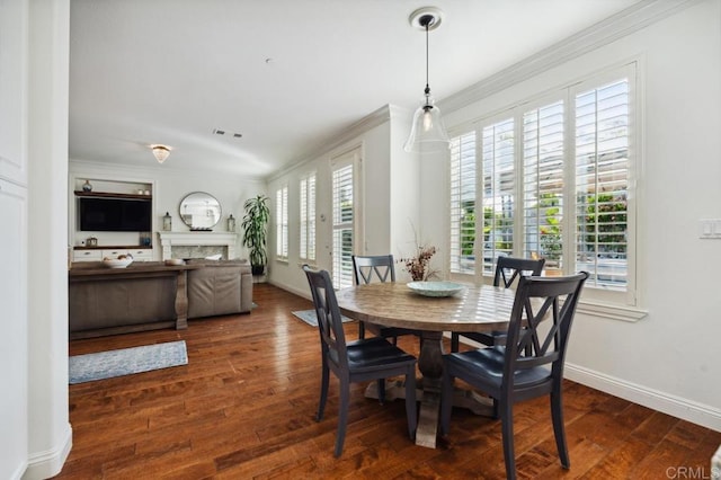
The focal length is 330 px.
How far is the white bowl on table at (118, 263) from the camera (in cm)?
371.9
